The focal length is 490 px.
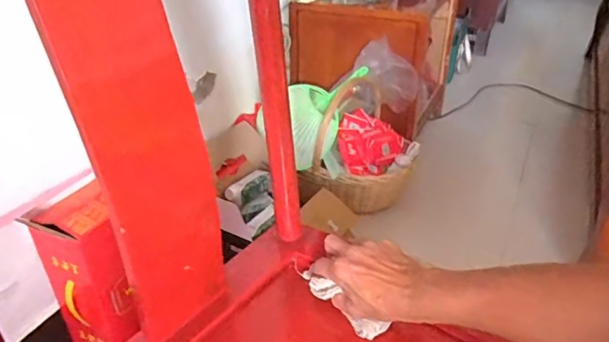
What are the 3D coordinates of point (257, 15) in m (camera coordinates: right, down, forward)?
(-0.049, -0.163, 0.517)

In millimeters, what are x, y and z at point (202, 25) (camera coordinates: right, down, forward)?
(-248, -355, 1196)

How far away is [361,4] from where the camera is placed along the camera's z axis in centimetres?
144.1

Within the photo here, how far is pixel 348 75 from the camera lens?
1386 millimetres

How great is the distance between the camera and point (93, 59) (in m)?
0.405

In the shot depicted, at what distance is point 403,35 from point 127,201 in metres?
1.095

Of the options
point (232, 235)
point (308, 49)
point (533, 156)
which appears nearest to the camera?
point (232, 235)

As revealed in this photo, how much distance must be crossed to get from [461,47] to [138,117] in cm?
217.8

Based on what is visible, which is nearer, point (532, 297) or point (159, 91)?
point (532, 297)

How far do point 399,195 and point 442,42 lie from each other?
820mm

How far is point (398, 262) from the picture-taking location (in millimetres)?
501

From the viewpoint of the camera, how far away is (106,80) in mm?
413

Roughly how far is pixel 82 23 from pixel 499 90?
203.4 centimetres

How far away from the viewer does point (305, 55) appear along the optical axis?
64.21 inches

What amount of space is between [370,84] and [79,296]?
91.0 cm

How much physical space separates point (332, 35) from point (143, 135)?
1153 mm

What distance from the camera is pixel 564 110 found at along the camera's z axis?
6.396 feet

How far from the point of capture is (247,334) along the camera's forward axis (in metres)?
0.650

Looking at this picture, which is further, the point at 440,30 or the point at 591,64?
the point at 591,64

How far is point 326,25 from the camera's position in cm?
148.5

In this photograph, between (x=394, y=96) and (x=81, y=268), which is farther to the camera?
(x=394, y=96)

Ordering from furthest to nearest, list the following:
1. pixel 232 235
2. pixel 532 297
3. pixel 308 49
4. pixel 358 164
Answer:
pixel 308 49 → pixel 358 164 → pixel 232 235 → pixel 532 297

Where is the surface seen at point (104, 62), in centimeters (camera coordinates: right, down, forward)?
(-16.7, -9.0, 41.0)
